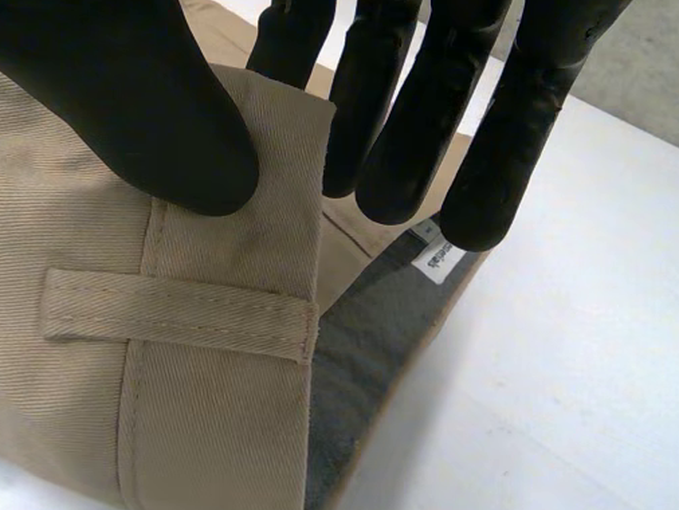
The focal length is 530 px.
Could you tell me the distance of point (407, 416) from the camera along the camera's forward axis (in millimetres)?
195

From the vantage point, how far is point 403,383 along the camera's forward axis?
20.6 cm

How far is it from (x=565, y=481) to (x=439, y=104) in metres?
0.15

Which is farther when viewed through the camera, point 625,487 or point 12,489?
point 625,487

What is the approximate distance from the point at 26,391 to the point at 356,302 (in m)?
0.14

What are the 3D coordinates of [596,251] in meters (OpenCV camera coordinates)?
(0.159, -0.002, 0.335)

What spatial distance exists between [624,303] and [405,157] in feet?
0.76

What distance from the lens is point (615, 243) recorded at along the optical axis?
1.159 ft

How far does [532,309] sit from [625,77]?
46.7cm

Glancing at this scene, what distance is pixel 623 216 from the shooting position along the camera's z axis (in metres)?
0.39

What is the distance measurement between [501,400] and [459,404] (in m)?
0.02

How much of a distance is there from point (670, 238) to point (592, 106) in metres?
0.29

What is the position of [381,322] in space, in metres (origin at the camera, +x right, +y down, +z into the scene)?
(0.018, 0.028, 0.226)

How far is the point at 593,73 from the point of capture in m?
0.62

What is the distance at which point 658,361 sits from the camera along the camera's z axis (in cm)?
27.0

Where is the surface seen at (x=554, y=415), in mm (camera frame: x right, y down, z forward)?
(87, 65, 219)

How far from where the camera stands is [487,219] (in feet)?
0.38

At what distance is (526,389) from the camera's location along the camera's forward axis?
225 millimetres

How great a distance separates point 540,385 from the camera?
22.9 cm

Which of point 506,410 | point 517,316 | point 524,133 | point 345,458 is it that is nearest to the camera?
point 524,133

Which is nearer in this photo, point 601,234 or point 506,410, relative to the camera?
point 506,410

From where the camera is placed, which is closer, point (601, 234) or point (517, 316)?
point (517, 316)

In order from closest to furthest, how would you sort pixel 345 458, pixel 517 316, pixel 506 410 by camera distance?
pixel 345 458, pixel 506 410, pixel 517 316
